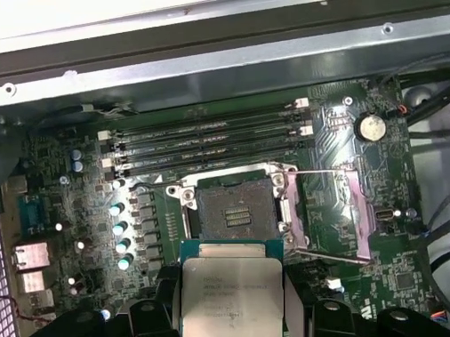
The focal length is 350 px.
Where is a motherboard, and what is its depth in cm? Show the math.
Location: (306, 166)
Edge pixels: (21, 231), (418, 194)
Size in the image = √((418 − 21)² + (231 − 194)²) = 399 px
Real size ≈ 30.4 cm
Distance from the camera = focal length × real size / size in the image = 350 × 30.4 / 399 = 26.7 cm
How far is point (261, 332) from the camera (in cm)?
14.5
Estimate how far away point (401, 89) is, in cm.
28.8
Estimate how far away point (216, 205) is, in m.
0.273
